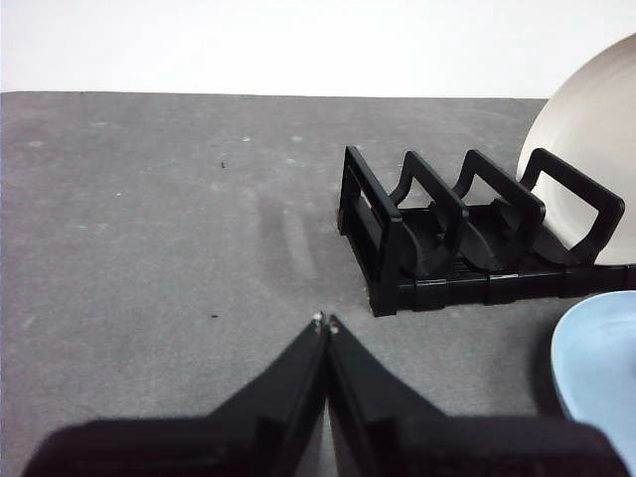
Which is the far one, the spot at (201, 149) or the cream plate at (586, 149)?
the spot at (201, 149)
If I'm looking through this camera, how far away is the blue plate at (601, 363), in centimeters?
28.7 centimeters
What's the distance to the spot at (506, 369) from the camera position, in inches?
11.1 inches
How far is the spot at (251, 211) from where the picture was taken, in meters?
0.418 meters
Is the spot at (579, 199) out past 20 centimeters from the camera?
yes
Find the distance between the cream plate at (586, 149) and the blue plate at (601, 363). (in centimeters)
20.1 centimeters
